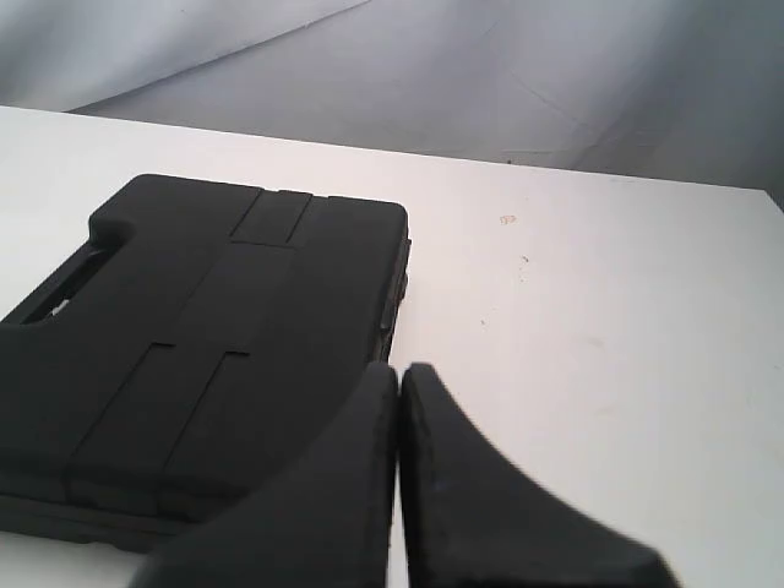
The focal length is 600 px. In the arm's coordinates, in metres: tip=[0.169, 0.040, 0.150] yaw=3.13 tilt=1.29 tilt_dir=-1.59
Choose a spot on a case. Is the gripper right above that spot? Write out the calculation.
Case: at (208, 344)
Going straight down, the gripper lands: below the picture
Error right in the picture: about -0.084 m
Error up in the picture: about 0.143 m
Picture right, in the arm's axes = (cos(yaw), sin(yaw)) = (cos(3.13), sin(3.13)) = (-1.000, 0.012)
Picture up, in the arm's axes = (-sin(yaw), cos(yaw)) = (-0.012, -1.000)
Move = error right * picture right + error up * picture up = -0.084 * (-1.000, 0.012) + 0.143 * (-0.012, -1.000) = (0.082, -0.144) m
Goal = tip + move = (0.169, 0.040) + (0.082, -0.144) = (0.251, -0.104) m
Distance to move = sqrt(0.082^2 + (-0.144)^2) = 0.166 m
Lined up (within 0.02 m)? 0.166 >= 0.02, so no
